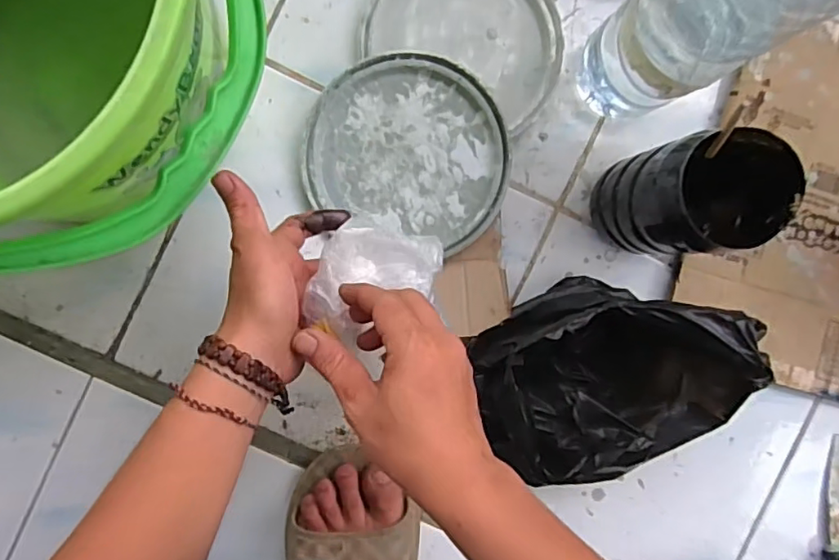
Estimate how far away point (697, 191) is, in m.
0.408
